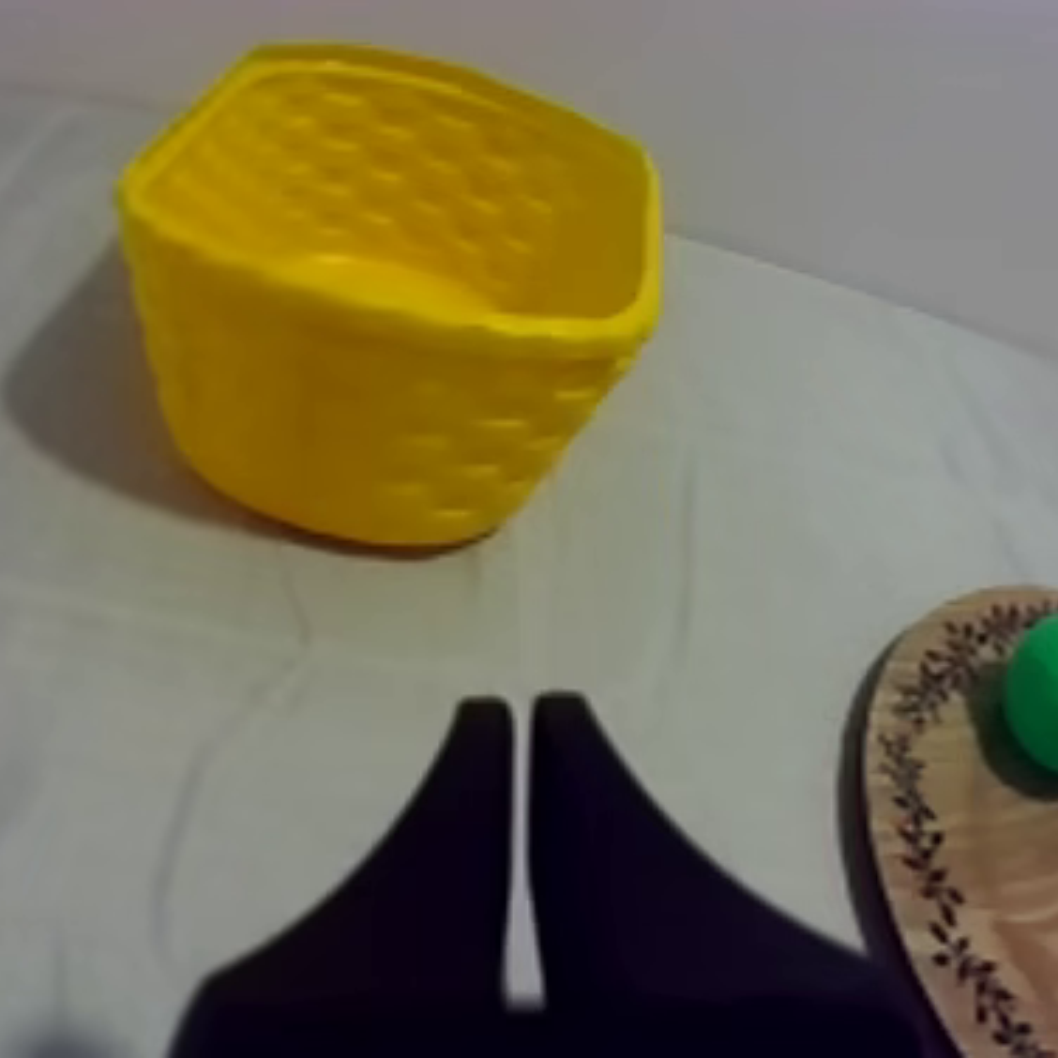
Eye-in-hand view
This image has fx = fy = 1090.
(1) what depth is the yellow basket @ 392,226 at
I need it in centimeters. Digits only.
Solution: 52.6
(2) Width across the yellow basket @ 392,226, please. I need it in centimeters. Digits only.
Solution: 17.6
